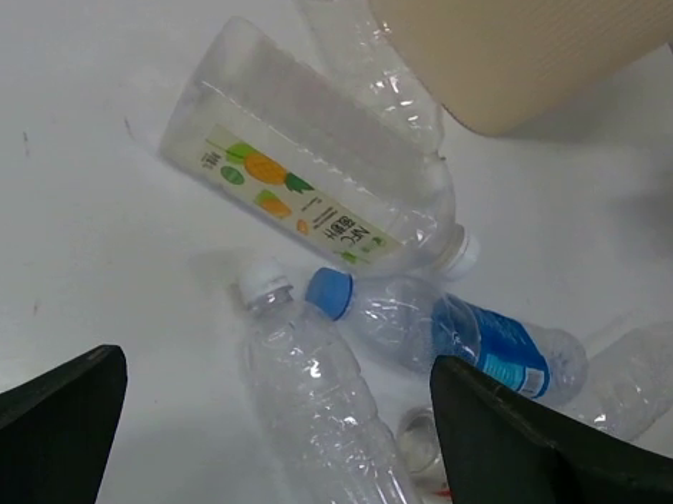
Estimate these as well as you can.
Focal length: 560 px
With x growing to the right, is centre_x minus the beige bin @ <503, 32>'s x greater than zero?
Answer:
no
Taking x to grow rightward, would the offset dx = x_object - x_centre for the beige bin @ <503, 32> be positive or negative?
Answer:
positive
